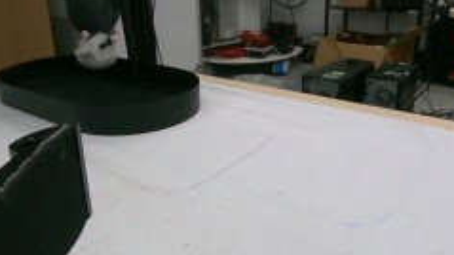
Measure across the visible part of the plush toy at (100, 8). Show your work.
True span ≈ 6.2 cm
Endpoints: (70, 19), (119, 2)
Apparent span = √((119 - 70)² + (19 - 2)²) = 52 px
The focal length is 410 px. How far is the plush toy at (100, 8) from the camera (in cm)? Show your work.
Depth = focal length × true span / apparent span = 410 × 6.2 / 52 = 48.9 cm
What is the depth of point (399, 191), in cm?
29.6
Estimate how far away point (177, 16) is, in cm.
256.7
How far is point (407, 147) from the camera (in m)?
0.36
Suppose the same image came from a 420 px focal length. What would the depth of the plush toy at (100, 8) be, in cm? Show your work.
Depth = focal length × true span / apparent span = 420 × 6.2 / 52 = 50.1 cm
